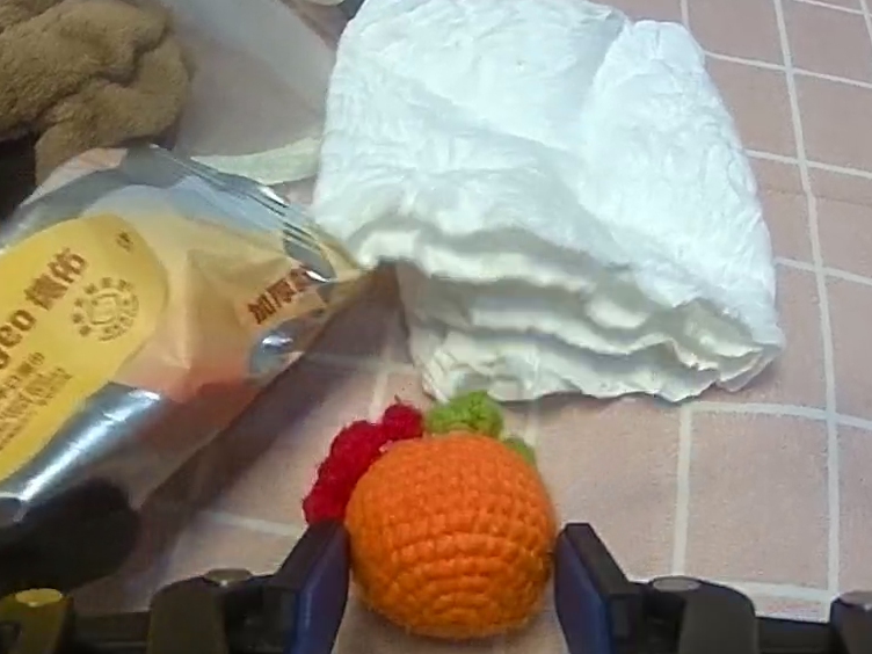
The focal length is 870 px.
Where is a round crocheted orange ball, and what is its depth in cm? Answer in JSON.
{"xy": [449, 536], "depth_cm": 13.7}
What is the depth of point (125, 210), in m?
0.181
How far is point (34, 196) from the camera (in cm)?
18.7
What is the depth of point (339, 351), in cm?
22.2
